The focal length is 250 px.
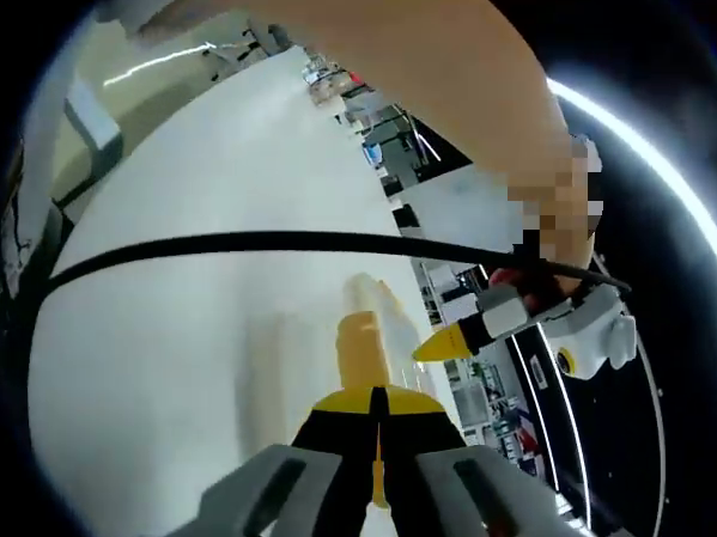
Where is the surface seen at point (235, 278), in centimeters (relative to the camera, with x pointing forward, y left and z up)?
(16.5, 8.8, -0.6)

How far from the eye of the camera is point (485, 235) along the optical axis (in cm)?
310.0

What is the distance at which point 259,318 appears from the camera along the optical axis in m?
0.17

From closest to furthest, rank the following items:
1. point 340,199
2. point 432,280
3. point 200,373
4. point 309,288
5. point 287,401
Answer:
point 200,373, point 287,401, point 309,288, point 340,199, point 432,280

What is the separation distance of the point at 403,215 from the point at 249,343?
2.97 m

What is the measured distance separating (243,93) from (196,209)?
24.0 centimetres

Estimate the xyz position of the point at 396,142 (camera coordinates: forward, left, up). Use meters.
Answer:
(4.734, -0.755, 2.624)

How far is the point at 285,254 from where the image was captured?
0.24m

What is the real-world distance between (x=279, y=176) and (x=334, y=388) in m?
0.25

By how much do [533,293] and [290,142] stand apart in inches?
15.72

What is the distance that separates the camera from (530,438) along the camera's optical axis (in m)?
3.06

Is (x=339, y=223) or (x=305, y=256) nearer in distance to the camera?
(x=305, y=256)

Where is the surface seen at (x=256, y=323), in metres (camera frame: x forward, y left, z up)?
(0.167, 0.073, -0.039)

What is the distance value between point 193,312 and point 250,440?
0.08 m

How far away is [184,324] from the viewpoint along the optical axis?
0.11 meters

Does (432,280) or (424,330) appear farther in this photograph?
(432,280)

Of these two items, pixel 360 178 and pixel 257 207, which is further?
pixel 360 178

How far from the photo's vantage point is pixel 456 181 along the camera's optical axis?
10.825ft

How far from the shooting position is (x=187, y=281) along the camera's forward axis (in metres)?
0.12

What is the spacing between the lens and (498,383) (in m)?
3.93

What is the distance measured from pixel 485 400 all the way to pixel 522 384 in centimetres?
296.4

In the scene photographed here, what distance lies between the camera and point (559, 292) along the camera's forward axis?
0.13 metres

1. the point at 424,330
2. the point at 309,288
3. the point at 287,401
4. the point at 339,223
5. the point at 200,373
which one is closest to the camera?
the point at 200,373
